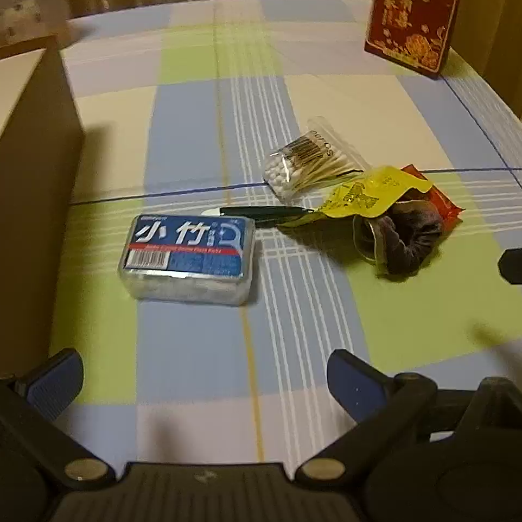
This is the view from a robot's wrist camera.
To drag the dark scrunchie toward the centre of the photo, which way should it be pulled, left or right?
Options: left | right
=> left
To drag the cotton-swab pack away from the dark scrunchie, should I pull it rightward in the picture?
Options: yes | no
=> no
Looking at this photo's reflection in a mirror, which side of the picture is the red gift box at pixel (412,5) on, right or left?
Options: right | left
=> left
Between saying the yellow packet at pixel (368,192) is on the photo's right and saying it is on the photo's left, which is accurate, the second or the first?
Options: the second | the first
=> the first
